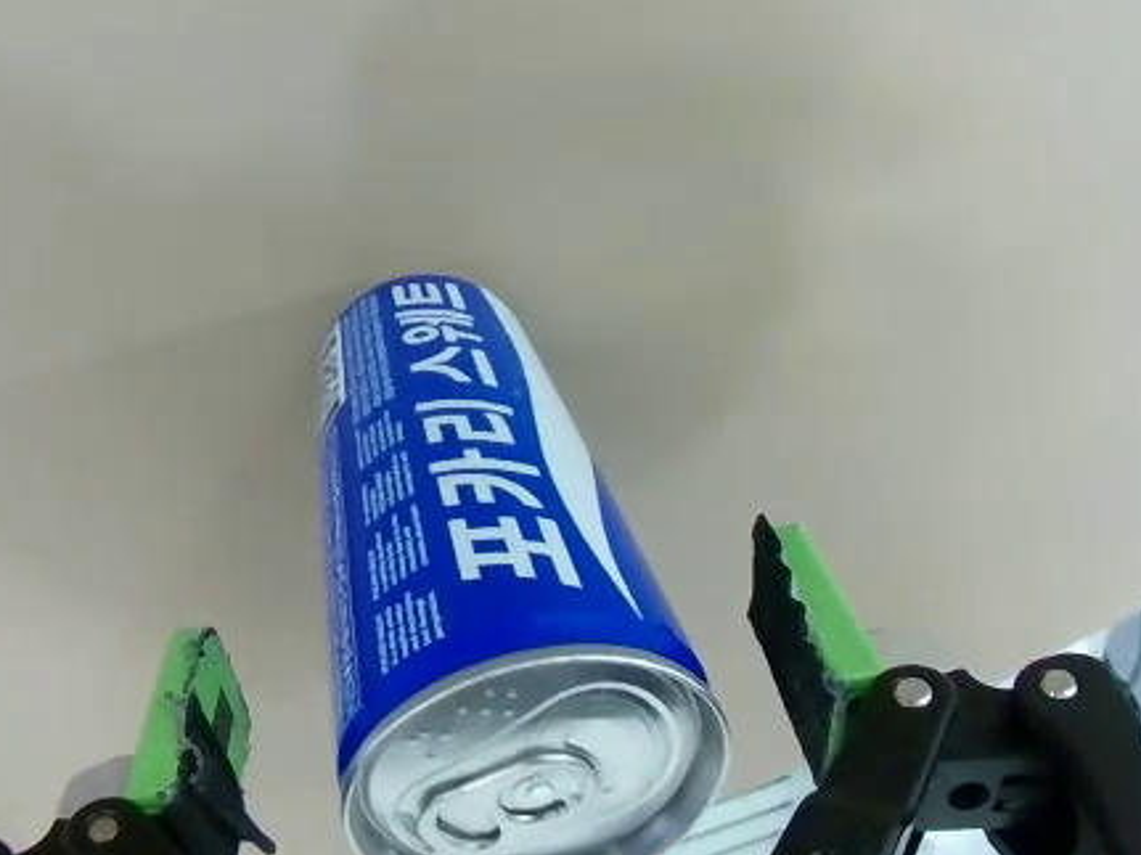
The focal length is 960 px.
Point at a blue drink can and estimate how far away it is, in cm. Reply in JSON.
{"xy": [528, 716], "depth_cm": 10.6}
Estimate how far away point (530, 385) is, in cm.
17.0
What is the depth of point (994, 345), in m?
0.252
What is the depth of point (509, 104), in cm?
20.8
